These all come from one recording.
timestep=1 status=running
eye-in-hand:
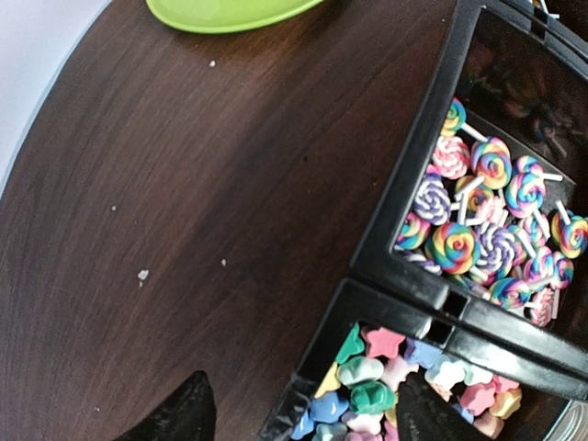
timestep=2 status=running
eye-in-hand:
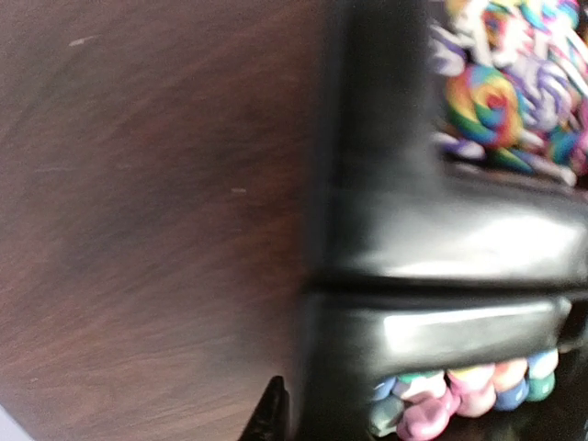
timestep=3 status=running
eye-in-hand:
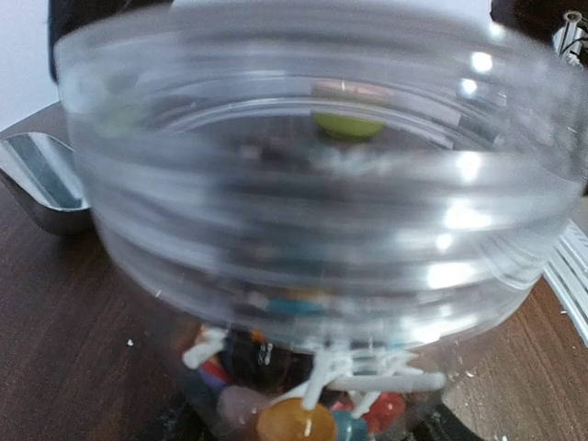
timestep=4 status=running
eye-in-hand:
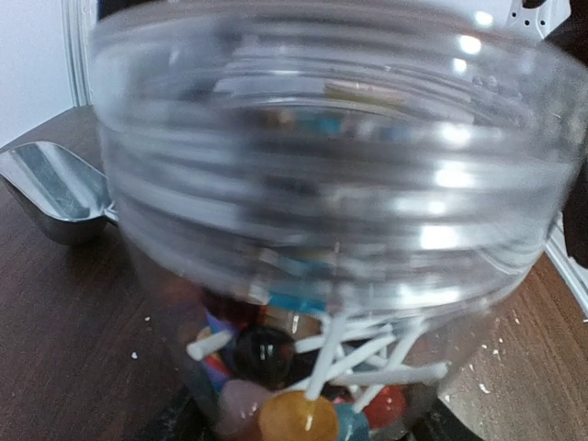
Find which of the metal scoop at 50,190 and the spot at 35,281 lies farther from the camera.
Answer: The metal scoop at 50,190
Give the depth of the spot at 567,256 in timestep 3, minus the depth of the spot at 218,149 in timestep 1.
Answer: 2.0 inches
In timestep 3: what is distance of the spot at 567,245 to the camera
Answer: Roughly 9.3 inches
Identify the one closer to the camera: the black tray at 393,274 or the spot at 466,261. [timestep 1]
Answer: The black tray at 393,274
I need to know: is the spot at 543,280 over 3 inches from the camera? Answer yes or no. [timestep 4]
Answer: Yes
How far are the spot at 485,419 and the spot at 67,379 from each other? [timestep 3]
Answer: Roughly 7.4 inches
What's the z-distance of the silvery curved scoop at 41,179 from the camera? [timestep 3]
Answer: Roughly 6.2 inches
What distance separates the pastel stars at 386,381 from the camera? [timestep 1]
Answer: Roughly 5.8 inches
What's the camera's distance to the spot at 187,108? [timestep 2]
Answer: Roughly 3.7 inches
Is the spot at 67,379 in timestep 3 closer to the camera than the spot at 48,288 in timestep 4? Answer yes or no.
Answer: Yes
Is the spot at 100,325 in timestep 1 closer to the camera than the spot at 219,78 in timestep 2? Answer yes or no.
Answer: No
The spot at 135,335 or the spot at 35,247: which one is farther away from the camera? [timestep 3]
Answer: The spot at 35,247
